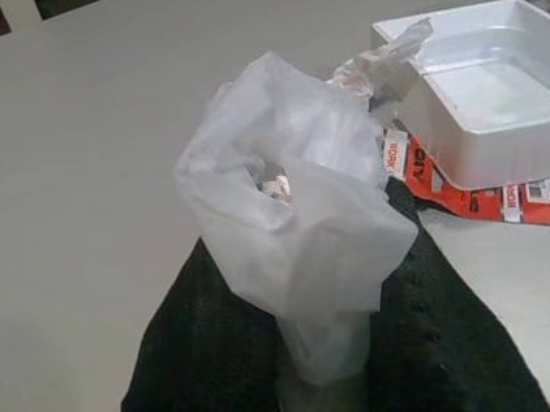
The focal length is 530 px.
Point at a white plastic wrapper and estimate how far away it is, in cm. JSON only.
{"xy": [309, 253], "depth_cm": 6.2}
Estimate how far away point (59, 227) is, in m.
0.28
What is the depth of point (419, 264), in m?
0.07
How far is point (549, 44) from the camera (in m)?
0.30
